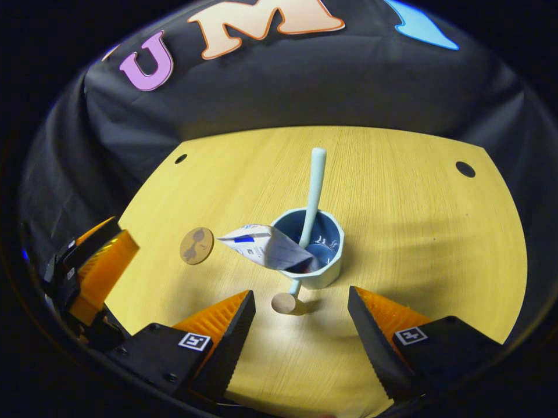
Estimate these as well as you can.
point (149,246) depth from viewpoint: 375 mm
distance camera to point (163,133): 565 mm
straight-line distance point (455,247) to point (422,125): 375 mm
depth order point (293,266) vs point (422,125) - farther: point (422,125)
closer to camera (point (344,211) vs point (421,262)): point (421,262)
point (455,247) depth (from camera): 185 mm
